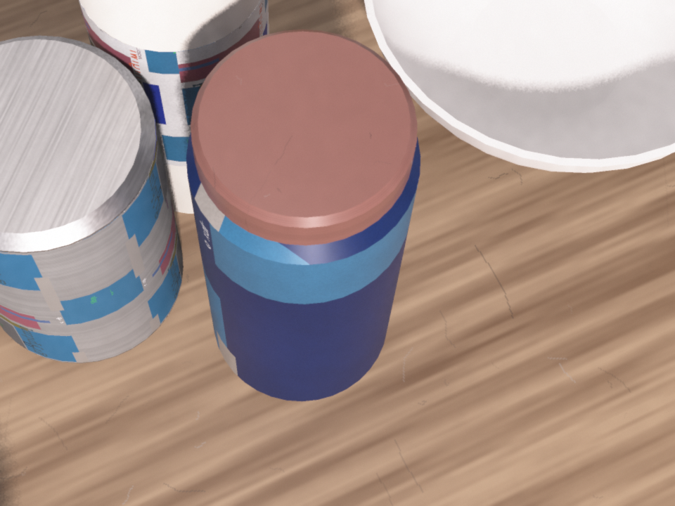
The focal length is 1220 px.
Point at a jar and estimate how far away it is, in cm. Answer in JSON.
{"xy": [302, 207], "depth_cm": 31.0}
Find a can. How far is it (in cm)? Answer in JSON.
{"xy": [81, 204], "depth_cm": 35.5}
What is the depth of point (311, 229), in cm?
31.1
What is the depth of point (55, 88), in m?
0.37
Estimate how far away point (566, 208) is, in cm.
48.3
